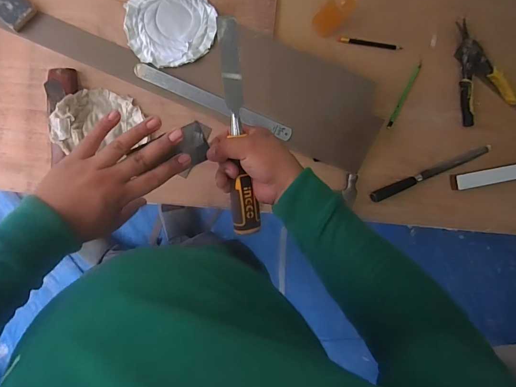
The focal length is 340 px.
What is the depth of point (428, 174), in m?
0.778
